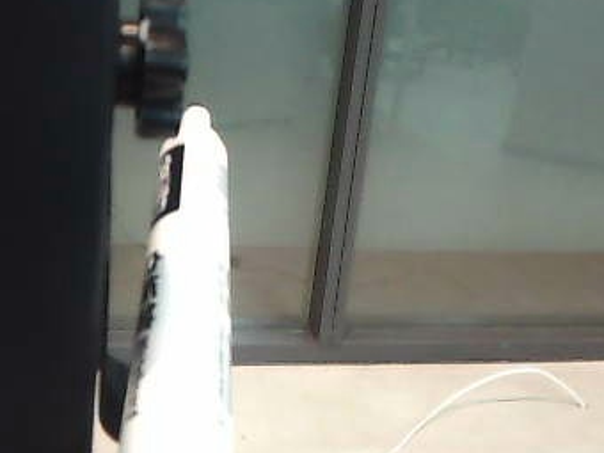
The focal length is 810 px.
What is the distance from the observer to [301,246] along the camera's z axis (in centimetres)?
173.4

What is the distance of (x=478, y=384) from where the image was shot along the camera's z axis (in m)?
1.863

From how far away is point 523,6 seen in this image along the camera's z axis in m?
1.623

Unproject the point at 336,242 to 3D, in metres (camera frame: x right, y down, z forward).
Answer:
(0.073, 0.034, 1.713)

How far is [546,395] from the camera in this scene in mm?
1872

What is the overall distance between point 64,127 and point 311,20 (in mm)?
1488

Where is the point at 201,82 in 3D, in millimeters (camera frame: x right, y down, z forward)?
(-194, -278, 1542)

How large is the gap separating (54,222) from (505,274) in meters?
1.840

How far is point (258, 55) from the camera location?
5.074ft

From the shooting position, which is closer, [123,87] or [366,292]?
[123,87]

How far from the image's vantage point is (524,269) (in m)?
1.882

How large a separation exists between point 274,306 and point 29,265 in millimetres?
1680

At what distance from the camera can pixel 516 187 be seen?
178.8cm

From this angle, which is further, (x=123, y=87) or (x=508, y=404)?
(x=508, y=404)

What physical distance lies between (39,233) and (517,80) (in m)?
1.675

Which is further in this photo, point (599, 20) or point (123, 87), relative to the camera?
point (599, 20)

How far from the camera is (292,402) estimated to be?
169.2 centimetres

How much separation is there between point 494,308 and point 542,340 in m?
0.142

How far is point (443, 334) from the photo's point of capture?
6.176ft

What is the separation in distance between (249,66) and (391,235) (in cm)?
49.1

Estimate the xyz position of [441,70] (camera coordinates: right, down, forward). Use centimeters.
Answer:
(28.0, -31.5, 163.7)
